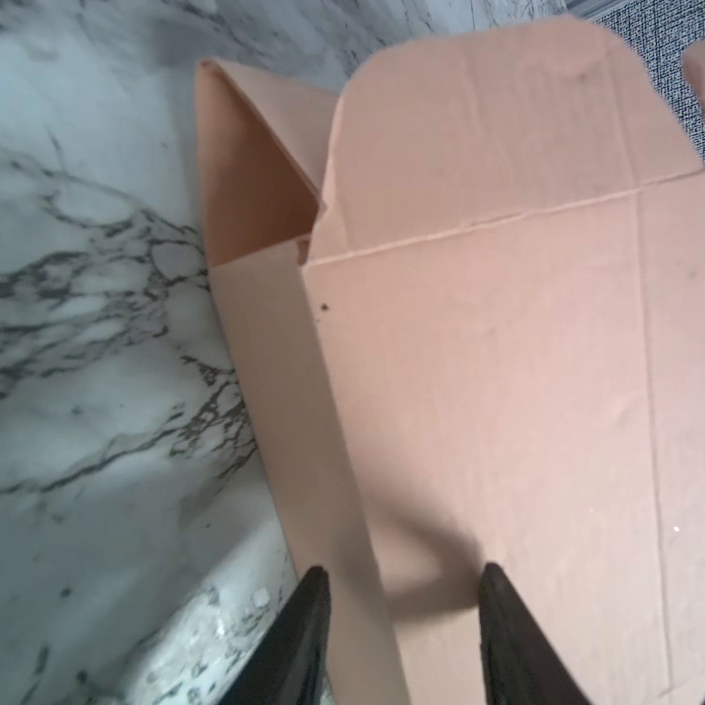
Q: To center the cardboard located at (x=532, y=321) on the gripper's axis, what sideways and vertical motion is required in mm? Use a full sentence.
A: Aligning the claw with the cardboard in the tool frame takes 28 mm to the right and 57 mm up.
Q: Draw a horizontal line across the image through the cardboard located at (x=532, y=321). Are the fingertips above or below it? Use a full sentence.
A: In the image, the fingertips are below the cardboard located at (x=532, y=321).
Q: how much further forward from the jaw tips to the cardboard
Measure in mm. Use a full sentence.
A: The approach depth from the fingertips to the cardboard is about 16 mm.
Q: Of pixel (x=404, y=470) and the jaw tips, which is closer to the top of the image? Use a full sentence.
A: Pixel (x=404, y=470) is closer to the top edge than the jaw tips.
